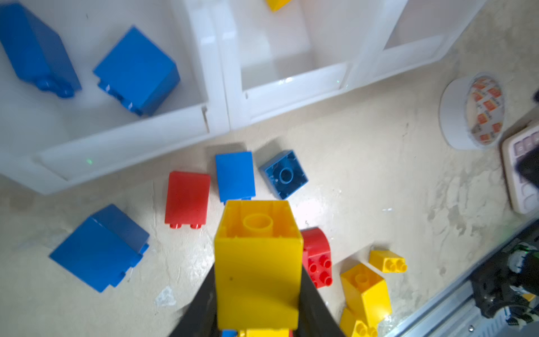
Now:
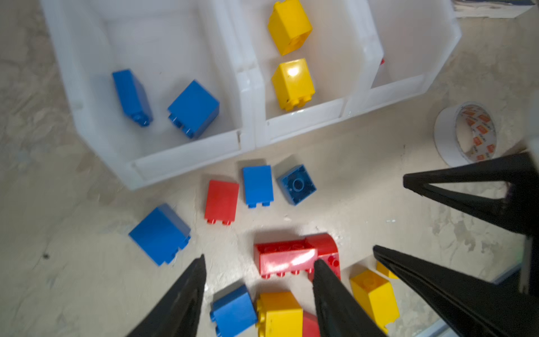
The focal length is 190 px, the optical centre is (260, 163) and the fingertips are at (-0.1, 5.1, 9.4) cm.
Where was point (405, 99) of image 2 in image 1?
[419, 65]
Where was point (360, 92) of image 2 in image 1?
[369, 55]
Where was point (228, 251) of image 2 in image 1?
[200, 257]
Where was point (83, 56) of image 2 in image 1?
out of view
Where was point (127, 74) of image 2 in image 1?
[17, 12]
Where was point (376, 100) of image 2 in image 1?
[386, 66]
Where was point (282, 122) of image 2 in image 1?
[265, 94]
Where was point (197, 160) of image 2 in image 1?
[147, 147]
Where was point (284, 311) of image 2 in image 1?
[264, 330]
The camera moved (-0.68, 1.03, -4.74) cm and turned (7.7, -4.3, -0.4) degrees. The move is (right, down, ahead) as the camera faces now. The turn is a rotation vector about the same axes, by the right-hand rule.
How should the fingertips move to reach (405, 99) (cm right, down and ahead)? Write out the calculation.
Match in image 1: (419, 65)
Lens distortion: small
Without the rotation = (419, 65) rotated by (-7.7, 4.3, 0.4) degrees = (435, 91)
Shift in x = 435 - 405 = 30 px
Pixels from centre = 435 - 260 = 175 px
Depth = (focal length · move right - pixels from centre · move ahead) / shift = (190 · (-0.68) - 175 · (-4.74)) / 30 = (-129.2 - (-829.5)) / 30 = 700.3 / 30 = 23.3 cm
Right of the camera ≈ 17.9 cm
Down from the camera ≈ -7.4 cm
From the fingertips = (right, down, depth) - fingertips = (17.9, -7.4, 23.3) - (-0.1, 5.1, 9.4) = (18.0, -12.5, 13.9) cm
If I closed now, would that point be between the fingertips? no
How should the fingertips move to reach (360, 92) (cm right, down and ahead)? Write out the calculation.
Match in image 1: (369, 55)
Lens distortion: small
Without the rotation = (369, 55) rotated by (-7.7, 4.3, 0.4) degrees = (382, 83)
Shift in x = 382 - 360 = 22 px
Pixels from centre = 382 - 260 = 122 px
Depth = (focal length · move right - pixels from centre · move ahead) / shift = (190 · (-0.68) - 122 · (-4.74)) / 22 = (-129.2 - (-578.28)) / 22 = 449.08 / 22 = 20.4 cm
Right of the camera ≈ 10.8 cm
Down from the camera ≈ -7.1 cm
From the fingertips = (right, down, depth) - fingertips = (10.8, -7.1, 20.4) - (-0.1, 5.1, 9.4) = (10.9, -12.2, 11.0) cm
If I closed now, would that point be between the fingertips? no
